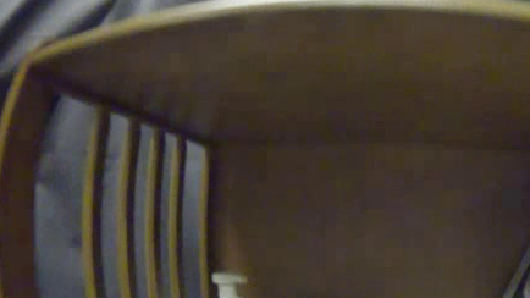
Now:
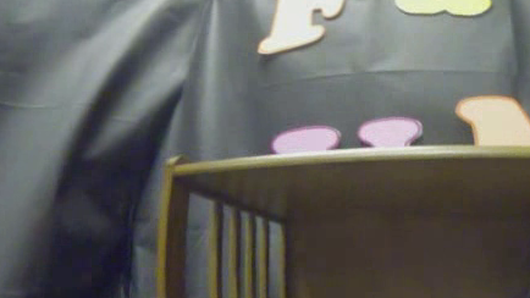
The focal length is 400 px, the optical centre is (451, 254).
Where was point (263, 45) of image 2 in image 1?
out of view
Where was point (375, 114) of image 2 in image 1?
hidden
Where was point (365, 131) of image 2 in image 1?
hidden
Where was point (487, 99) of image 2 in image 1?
hidden
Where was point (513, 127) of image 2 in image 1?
hidden
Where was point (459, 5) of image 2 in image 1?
out of view
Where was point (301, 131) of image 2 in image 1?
hidden
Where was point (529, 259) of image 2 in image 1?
out of view
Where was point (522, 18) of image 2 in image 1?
out of view
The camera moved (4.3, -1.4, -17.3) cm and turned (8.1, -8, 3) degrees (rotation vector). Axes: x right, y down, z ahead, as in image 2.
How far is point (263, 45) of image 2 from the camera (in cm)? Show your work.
Match in image 1: out of view, so can't triangulate
Depth ≈ 78.6 cm
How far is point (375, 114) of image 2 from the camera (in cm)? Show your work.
Match in image 1: hidden, so can't triangulate
Depth ≈ 76.7 cm
